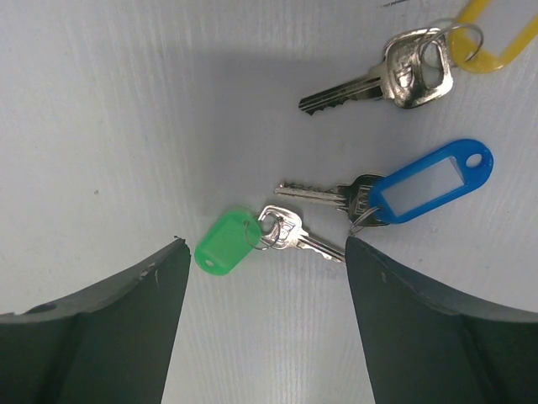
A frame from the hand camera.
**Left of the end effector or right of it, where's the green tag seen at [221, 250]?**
Left

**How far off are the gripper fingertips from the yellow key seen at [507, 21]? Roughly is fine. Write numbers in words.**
Five inches

